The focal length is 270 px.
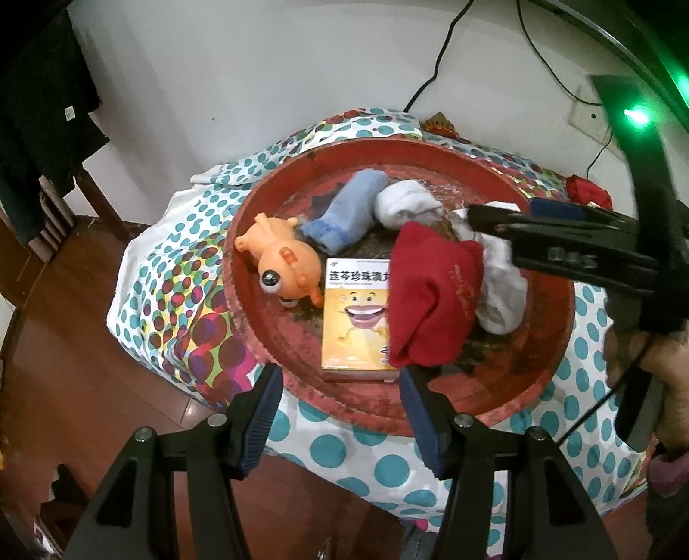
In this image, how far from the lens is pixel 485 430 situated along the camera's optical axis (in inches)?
2.61

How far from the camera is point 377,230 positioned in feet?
0.823

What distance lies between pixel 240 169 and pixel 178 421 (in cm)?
81.9

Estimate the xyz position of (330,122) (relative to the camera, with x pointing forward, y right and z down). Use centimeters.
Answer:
(35.3, -1.6, -27.7)

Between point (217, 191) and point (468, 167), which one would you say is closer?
point (468, 167)

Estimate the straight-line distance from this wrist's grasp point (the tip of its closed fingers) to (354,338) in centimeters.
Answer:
3.7

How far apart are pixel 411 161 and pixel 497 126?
21.7 centimetres

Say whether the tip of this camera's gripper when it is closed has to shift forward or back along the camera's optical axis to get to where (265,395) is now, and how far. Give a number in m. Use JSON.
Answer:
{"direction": "back", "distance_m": 0.037}

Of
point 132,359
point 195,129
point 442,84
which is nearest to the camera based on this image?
point 442,84

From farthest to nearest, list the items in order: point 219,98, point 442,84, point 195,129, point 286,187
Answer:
point 195,129, point 219,98, point 442,84, point 286,187

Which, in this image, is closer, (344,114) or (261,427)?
(261,427)

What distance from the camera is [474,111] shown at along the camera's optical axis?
1.062 feet

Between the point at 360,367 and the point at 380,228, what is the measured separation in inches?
5.89

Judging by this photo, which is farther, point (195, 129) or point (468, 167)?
point (195, 129)

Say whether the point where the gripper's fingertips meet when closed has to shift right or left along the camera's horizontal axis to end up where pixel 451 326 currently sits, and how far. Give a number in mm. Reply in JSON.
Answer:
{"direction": "right", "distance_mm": 61}

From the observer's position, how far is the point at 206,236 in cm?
41.2

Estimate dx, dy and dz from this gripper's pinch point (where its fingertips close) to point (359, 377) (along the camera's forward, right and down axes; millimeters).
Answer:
(40, 13, 19)

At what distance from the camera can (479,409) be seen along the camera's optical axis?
144 millimetres

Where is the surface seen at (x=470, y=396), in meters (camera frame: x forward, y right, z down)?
(0.168, 0.096, 0.073)

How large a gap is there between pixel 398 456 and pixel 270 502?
2.303 feet

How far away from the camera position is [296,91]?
390 millimetres

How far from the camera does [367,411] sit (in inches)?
6.56

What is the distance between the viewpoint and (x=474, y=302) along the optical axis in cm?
14.7

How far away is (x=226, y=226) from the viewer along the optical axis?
419 millimetres

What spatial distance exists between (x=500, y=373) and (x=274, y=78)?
0.577 meters

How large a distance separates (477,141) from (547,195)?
0.524 feet

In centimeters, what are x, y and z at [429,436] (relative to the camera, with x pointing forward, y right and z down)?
(7.4, 2.9, 4.5)
